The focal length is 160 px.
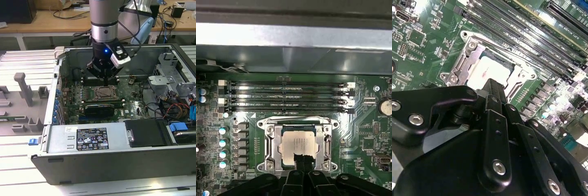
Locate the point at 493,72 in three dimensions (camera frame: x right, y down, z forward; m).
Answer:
(0.003, -0.030, 0.192)

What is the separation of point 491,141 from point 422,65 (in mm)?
156

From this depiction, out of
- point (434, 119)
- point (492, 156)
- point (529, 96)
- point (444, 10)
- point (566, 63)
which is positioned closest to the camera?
point (492, 156)

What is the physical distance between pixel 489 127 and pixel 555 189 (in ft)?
0.13

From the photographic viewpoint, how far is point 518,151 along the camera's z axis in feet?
0.29

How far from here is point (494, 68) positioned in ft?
0.62

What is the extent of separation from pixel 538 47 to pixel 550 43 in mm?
14

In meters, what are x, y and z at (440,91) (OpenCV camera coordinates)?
(-0.030, -0.004, 0.097)

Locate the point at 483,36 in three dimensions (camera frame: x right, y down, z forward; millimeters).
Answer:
(-7, -69, 179)

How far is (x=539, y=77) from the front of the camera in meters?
0.20

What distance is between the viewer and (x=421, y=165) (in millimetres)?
58

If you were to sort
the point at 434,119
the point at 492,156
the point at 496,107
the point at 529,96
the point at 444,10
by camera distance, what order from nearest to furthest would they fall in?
the point at 492,156 < the point at 434,119 < the point at 496,107 < the point at 444,10 < the point at 529,96

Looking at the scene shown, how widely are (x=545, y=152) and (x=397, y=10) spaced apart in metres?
0.18

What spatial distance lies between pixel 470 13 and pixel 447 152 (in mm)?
148

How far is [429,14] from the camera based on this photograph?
0.17 m

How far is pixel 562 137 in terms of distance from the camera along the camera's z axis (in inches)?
9.86

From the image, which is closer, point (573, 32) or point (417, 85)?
point (573, 32)

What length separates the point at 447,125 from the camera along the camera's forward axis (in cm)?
10.6

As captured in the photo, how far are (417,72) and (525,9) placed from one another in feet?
0.47

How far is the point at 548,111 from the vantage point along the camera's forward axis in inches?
9.01

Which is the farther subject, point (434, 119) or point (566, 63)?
point (566, 63)

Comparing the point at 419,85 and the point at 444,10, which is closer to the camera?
the point at 444,10

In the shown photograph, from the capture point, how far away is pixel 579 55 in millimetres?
185
